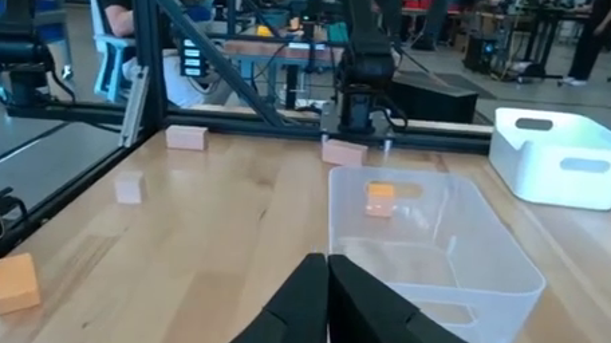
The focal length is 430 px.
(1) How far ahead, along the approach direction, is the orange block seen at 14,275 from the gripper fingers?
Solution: ~0.217 m
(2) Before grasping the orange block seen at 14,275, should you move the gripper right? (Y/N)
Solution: N
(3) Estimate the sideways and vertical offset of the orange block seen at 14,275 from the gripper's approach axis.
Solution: left: 0.235 m; down: 0.125 m
